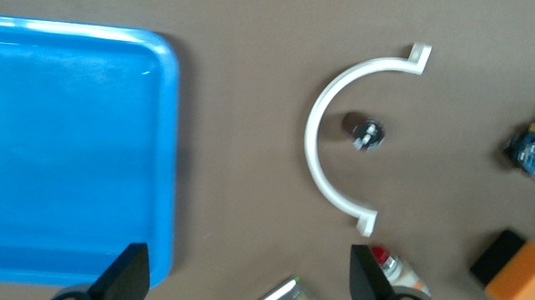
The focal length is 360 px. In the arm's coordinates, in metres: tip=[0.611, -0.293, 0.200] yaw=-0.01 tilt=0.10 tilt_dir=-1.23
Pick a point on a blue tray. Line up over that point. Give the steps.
Blue tray: at (77, 99)
Going straight down, the gripper lands at: (254, 155)
Gap right in the image: about -0.175 m
Gap up in the image: about 0.062 m
Image right, in the arm's axes = (cos(yaw), sin(yaw)) = (cos(-0.01), sin(-0.01)) = (1.000, -0.010)
Image up, in the arm's axes = (-sin(yaw), cos(yaw)) = (0.010, 1.000)
Move = gap right * image right + gap up * image up = -0.175 * (1.000, -0.010) + 0.062 * (0.010, 1.000) = (-0.174, 0.064) m
New position = tip + move = (0.611, -0.293) + (-0.174, 0.064) = (0.437, -0.229) m
Distance to move = sqrt((-0.174)^2 + 0.064^2) = 0.185 m
Lined up to begin with (within 0.02 m)? 0.185 >= 0.02, so no
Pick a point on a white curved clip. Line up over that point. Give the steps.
White curved clip: at (415, 64)
Going straight down, the gripper lands at: (254, 155)
Gap right in the image: about 0.159 m
Gap up in the image: about 0.090 m
Image right, in the arm's axes = (cos(yaw), sin(yaw)) = (cos(-0.01), sin(-0.01)) = (1.000, -0.010)
Image up, in the arm's axes = (-sin(yaw), cos(yaw)) = (0.010, 1.000)
Move = gap right * image right + gap up * image up = 0.159 * (1.000, -0.010) + 0.090 * (0.010, 1.000) = (0.160, 0.088) m
New position = tip + move = (0.611, -0.293) + (0.160, 0.088) = (0.771, -0.205) m
Distance to move = sqrt(0.160^2 + 0.088^2) = 0.183 m
Lined up to begin with (within 0.02 m)? 0.183 >= 0.02, so no
